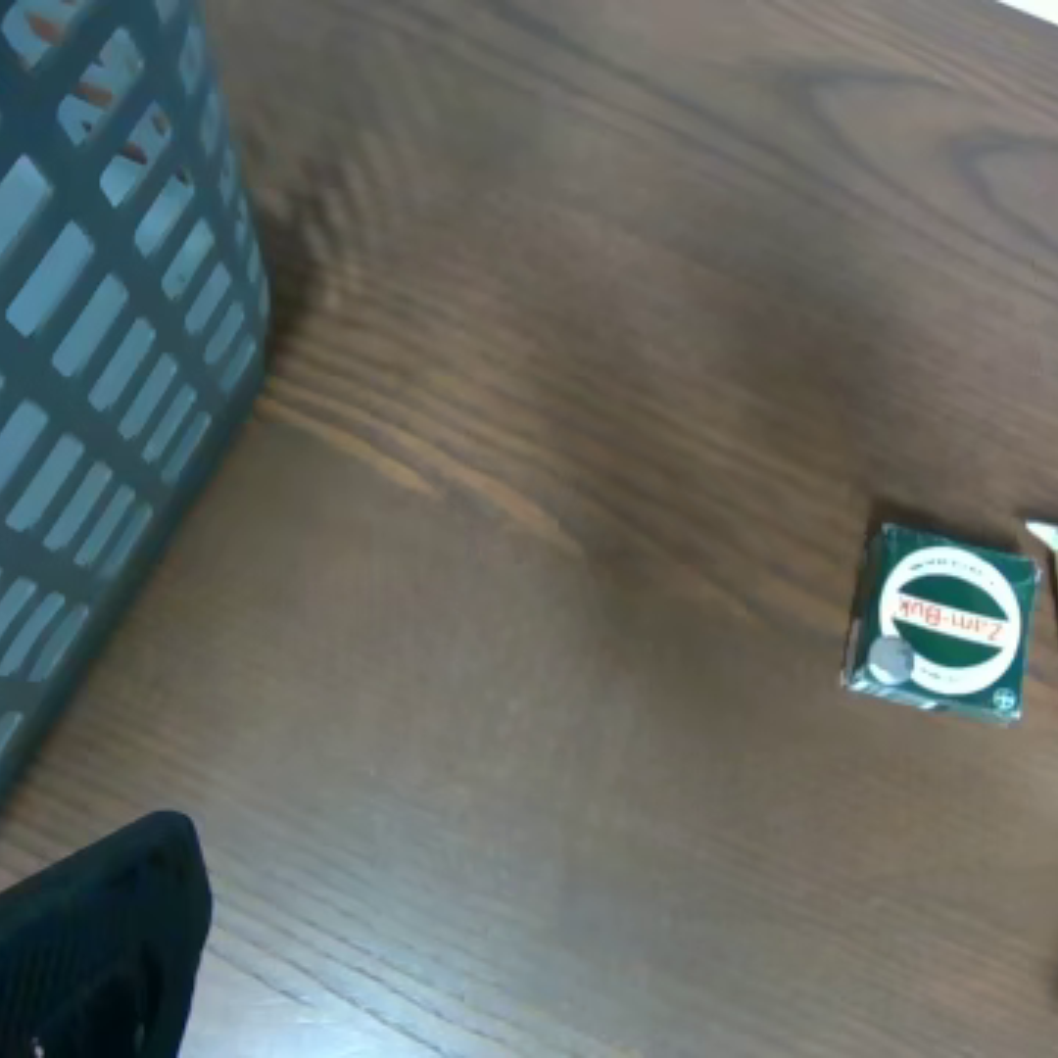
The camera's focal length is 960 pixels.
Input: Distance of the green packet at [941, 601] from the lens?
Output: Roughly 35.8 cm.
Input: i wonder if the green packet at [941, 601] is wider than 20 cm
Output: No.
